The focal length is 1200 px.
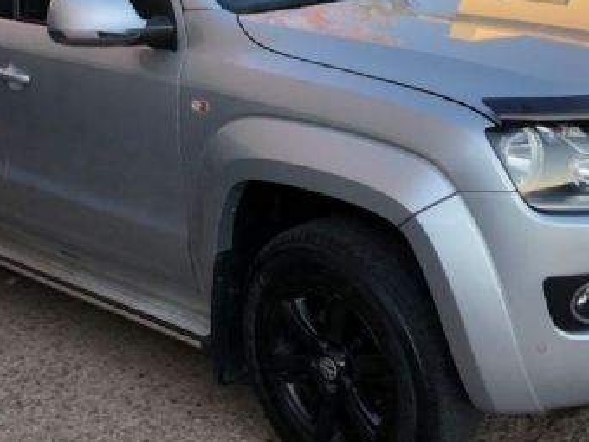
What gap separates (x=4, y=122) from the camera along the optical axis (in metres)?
4.58

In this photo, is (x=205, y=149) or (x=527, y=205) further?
(x=205, y=149)

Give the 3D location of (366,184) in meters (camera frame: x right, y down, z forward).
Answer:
(0.19, -0.10, 3.14)

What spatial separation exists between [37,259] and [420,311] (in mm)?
2080

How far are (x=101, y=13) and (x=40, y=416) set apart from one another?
1.47 meters

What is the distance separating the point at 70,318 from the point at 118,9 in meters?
1.86

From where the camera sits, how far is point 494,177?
293cm

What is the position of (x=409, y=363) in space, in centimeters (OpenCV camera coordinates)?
(30, 37, 318)

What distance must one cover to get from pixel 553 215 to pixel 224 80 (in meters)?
1.13

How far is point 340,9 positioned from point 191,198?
75cm

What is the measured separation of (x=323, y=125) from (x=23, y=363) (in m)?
2.00

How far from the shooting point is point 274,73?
3.44 metres

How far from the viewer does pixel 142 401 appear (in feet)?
14.1

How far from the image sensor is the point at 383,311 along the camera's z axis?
125 inches

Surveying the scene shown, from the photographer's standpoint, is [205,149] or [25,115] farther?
[25,115]

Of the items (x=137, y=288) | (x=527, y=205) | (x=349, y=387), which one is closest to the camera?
(x=527, y=205)

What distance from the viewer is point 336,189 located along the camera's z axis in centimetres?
322

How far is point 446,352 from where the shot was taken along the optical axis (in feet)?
10.4

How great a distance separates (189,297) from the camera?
3.98 metres

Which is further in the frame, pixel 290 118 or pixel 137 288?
pixel 137 288

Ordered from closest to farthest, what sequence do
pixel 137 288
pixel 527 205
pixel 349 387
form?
1. pixel 527 205
2. pixel 349 387
3. pixel 137 288

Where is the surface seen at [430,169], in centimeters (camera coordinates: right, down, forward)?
(34, -13, 302)

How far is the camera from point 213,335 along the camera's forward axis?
3.75 m
